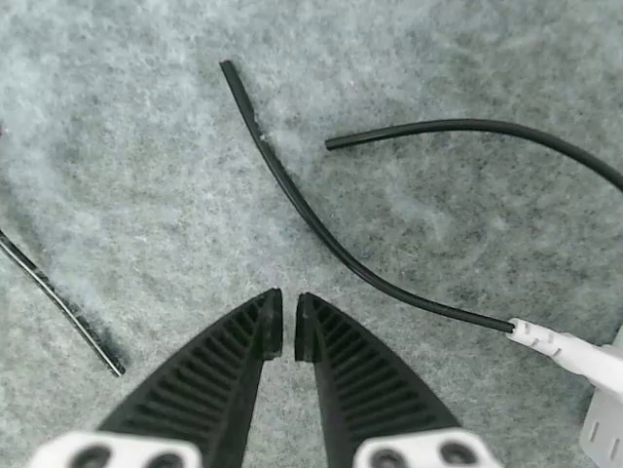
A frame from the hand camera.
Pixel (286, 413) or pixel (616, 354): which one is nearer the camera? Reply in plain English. Of pixel (286, 413) and pixel (616, 354), the one in front from the camera's view is pixel (616, 354).
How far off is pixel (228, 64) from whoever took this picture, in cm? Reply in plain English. From the viewpoint of this photo, pixel (228, 64) is 13.3 cm away.
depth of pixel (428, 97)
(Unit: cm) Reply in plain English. Pixel (428, 97) lies at roughly 13.6 cm from the camera.
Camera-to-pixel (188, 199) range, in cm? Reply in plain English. Along the camera's viewing axis, pixel (188, 199) is 14.4 cm out.
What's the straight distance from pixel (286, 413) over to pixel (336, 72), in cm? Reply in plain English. The actual distance between pixel (286, 413) and pixel (336, 72) is close to 11.9 cm.
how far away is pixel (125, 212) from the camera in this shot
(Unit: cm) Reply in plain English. From the lens, pixel (125, 212) is about 14.5 cm away.
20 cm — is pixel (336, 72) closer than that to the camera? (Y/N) Y
